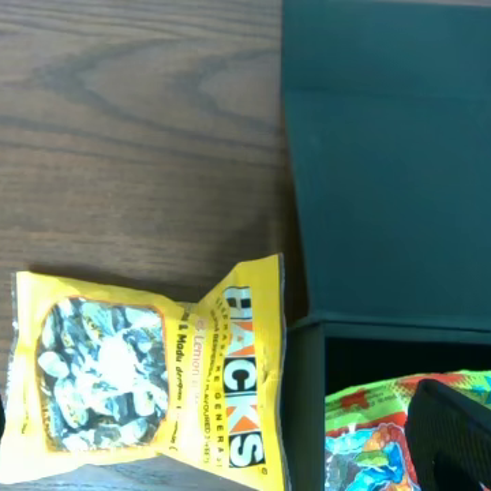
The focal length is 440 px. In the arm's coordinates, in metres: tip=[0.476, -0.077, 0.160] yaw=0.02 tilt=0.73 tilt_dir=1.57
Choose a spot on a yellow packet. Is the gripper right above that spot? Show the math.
Yellow packet: at (145, 374)
Where the gripper would land: (193, 385)
Error right in the image ≈ -0.025 m
Error up in the image ≈ 0.005 m
Image right, in the arm's axes = (cos(yaw), sin(yaw)) = (cos(0.02), sin(0.02)) = (1.000, 0.020)
Image up, in the arm's axes = (-sin(yaw), cos(yaw)) = (-0.020, 1.000)
Move = error right × image right + error up × image up = -0.025 × (1.000, 0.020) + 0.005 × (-0.020, 1.000) = (-0.025, 0.005) m
Goal = tip + move = (0.476, -0.077) + (-0.025, 0.005) = (0.451, -0.072) m
Length of the move = √((-0.025)² + 0.005²) = 0.025 m
Lined up (within 0.02 m)? 0.025 ≥ 0.02, so no
